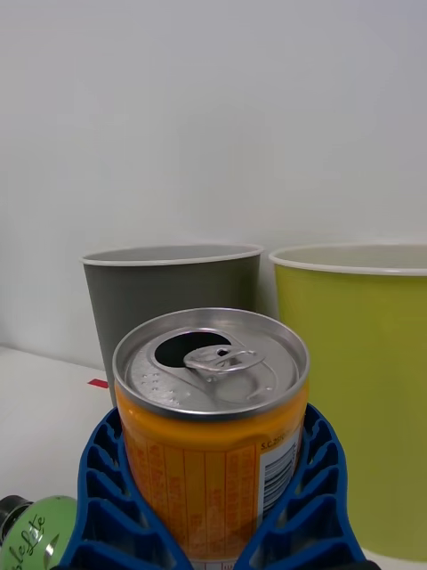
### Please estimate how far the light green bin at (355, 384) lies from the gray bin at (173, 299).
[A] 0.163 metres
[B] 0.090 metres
[A] 0.163 metres

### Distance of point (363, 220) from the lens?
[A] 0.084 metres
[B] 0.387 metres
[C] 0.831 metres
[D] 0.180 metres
[B] 0.387 metres

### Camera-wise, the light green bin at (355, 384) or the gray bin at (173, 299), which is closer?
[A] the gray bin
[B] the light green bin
[B] the light green bin

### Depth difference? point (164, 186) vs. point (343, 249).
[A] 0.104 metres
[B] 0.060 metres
[A] 0.104 metres

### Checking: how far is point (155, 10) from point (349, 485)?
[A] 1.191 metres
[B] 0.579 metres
[B] 0.579 metres

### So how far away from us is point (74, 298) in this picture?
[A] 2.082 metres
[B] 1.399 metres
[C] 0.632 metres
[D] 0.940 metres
[C] 0.632 metres

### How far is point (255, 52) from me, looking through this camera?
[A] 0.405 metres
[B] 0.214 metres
[A] 0.405 metres

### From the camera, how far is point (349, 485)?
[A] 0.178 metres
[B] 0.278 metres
[B] 0.278 metres

